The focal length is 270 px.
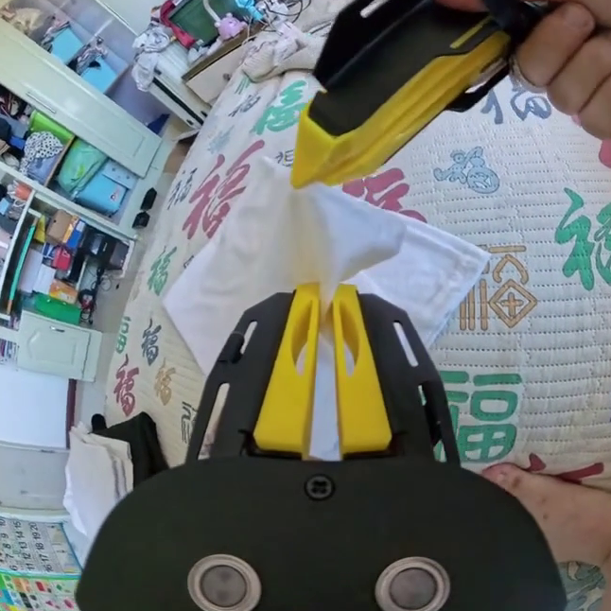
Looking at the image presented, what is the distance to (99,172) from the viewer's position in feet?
5.852

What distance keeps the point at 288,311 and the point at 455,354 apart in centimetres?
21.0

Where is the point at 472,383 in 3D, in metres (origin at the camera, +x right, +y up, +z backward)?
(0.161, -0.080, -0.222)

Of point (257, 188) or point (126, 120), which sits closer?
point (257, 188)

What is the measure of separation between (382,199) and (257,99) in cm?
57.6

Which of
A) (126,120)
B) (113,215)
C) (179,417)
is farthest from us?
(113,215)

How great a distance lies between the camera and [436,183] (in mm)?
287

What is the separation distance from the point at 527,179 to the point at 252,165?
49.1 centimetres

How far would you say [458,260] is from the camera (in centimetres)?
25.4

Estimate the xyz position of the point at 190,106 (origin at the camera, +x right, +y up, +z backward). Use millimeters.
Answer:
(-908, 1461, -1545)

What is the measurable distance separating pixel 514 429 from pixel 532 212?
23.4 cm

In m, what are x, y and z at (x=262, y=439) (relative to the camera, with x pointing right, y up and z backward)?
(-0.012, -0.035, -0.065)

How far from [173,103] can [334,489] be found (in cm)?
238.8

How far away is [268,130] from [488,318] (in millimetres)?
566

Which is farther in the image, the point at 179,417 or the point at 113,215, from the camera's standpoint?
the point at 113,215

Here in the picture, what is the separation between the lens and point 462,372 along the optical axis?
0.230m

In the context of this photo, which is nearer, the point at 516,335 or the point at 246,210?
the point at 516,335

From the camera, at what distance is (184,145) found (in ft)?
5.856

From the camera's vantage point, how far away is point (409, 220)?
29.4 centimetres

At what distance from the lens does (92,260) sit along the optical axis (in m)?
1.985

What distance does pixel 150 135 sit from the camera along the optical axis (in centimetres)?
201.5

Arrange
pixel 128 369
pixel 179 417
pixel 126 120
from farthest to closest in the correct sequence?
pixel 126 120 → pixel 128 369 → pixel 179 417

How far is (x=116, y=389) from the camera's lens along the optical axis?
0.579 metres
